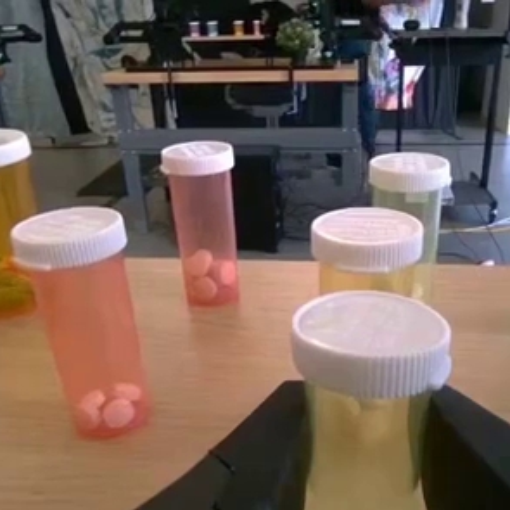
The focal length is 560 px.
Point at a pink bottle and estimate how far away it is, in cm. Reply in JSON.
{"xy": [68, 241], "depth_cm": 13.2}
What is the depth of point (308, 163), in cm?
308.0
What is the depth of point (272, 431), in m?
0.078
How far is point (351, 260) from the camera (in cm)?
12.7
